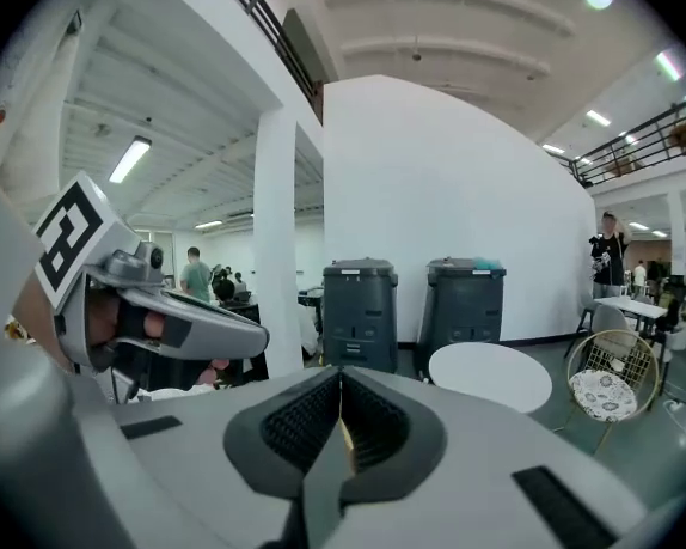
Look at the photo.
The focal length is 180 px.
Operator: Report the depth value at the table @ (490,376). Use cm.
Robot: 50.3 cm
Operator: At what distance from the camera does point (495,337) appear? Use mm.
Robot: 1061 mm
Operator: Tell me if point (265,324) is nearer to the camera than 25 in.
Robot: nope
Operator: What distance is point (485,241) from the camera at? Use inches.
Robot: 65.9 in
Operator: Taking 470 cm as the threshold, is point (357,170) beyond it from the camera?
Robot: nope
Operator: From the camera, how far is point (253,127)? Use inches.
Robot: 63.7 in
